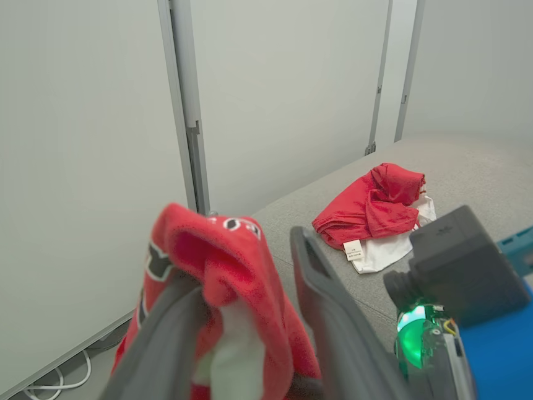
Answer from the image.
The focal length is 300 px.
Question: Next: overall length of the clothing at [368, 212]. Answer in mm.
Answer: Around 178 mm long.

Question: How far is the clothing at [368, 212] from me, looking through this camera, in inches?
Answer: Maybe 18.7 in.

